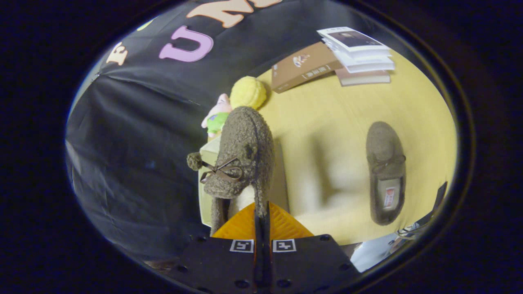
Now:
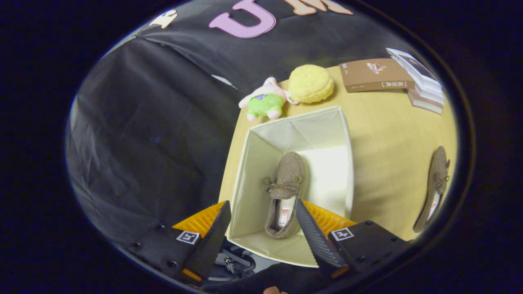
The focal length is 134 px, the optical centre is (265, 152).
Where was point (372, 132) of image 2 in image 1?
[297, 126]
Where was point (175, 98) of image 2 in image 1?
[155, 129]
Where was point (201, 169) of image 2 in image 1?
[191, 181]
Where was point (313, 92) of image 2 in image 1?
[246, 104]
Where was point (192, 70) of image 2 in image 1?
[161, 101]
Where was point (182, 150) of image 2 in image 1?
[172, 170]
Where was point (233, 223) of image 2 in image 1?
[203, 211]
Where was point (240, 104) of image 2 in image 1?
[203, 125]
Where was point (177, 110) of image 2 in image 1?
[159, 139]
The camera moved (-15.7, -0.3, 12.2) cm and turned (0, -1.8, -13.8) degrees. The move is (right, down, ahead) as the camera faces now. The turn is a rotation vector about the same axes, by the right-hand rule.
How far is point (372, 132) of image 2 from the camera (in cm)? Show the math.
In image 1: (297, 126)
Lens distortion: too large to triangulate
Depth ≈ 26.9 cm
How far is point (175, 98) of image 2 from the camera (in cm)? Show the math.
In image 1: (155, 129)
Lens distortion: too large to triangulate
Depth ≈ 56.4 cm
